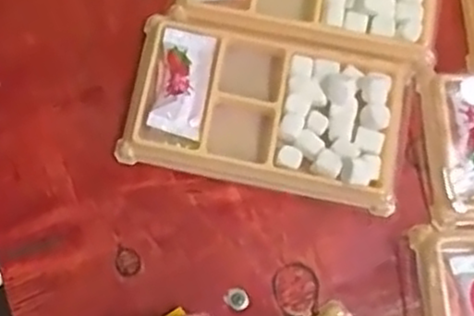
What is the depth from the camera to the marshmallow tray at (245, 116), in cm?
36.6
